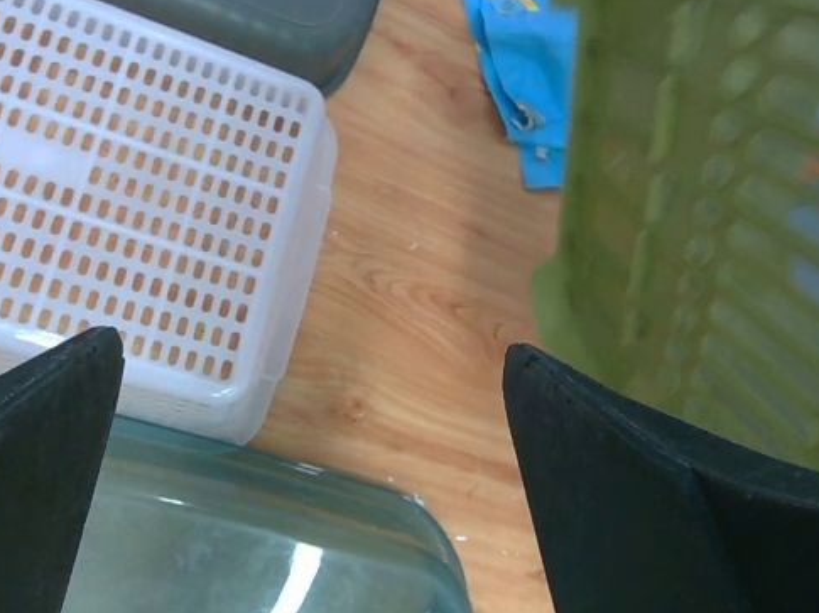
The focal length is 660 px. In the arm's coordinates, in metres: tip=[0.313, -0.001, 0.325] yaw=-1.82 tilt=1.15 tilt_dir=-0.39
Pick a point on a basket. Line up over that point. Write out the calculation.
Basket: at (10, 164)
Going straight down, the gripper lands at: (191, 400)
Error right in the image ≈ -0.101 m
Error up in the image ≈ 0.112 m
Image right, in the arm's axes = (cos(yaw), sin(yaw)) = (cos(-1.82), sin(-1.82)) = (-0.247, -0.969)
Image up, in the arm's axes = (-sin(yaw), cos(yaw)) = (0.969, -0.247)
Move = error right × image right + error up × image up = -0.101 × (-0.247, -0.969) + 0.112 × (0.969, -0.247) = (0.133, 0.070) m
New position = tip + move = (0.313, -0.001) + (0.133, 0.070) = (0.446, 0.069) m
Distance to move = √(0.133² + 0.070²) = 0.150 m
Already lined up (within 0.02 m)? 0.150 ≥ 0.02, so no
